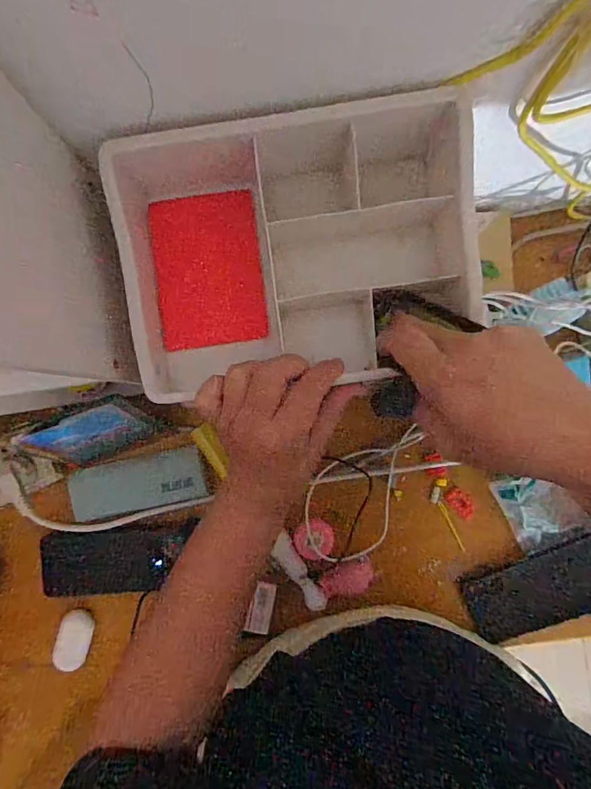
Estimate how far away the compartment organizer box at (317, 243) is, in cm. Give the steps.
Edge pixels: (121, 275), (474, 217)
Actual span ≈ 24.8 cm
Apparent span = sqrt((474 - 121)^2 + (275 - 217)^2) = 358 px
Focal length ≈ 450 px
Depth = focal length * actual span / apparent span = 450 * 24.8 / 358 = 31.2 cm
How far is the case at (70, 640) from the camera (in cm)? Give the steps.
Edge pixels: (82, 608), (63, 673)
Actual span ≈ 8.0 cm
Apparent span = sqrt((82 - 63)^2 + (673 - 608)^2) = 68 px
Depth = focal length * actual span / apparent span = 450 * 8.0 / 68 = 52.9 cm
